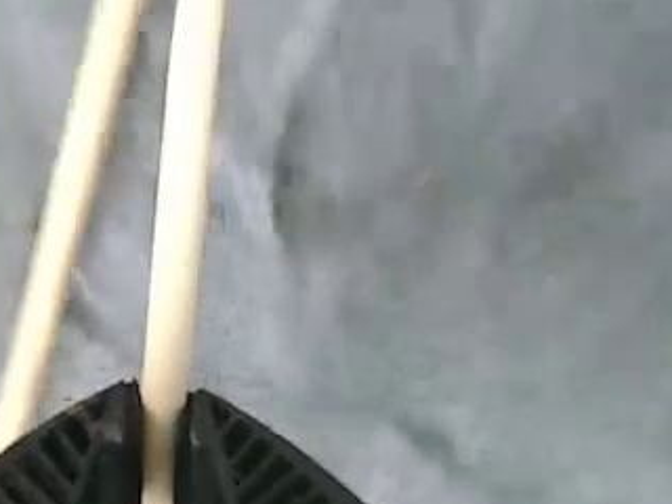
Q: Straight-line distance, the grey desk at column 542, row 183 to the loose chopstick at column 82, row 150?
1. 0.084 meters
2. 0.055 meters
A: 1
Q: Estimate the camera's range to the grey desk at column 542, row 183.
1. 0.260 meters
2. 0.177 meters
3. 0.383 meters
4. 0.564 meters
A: 2
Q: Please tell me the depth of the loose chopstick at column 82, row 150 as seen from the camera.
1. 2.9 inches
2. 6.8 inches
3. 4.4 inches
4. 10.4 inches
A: 2
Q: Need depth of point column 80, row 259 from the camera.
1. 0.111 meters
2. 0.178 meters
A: 2
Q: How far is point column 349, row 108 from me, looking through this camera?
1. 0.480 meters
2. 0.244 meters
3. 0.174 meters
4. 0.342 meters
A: 3
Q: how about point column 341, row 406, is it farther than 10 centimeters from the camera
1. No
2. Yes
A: 2
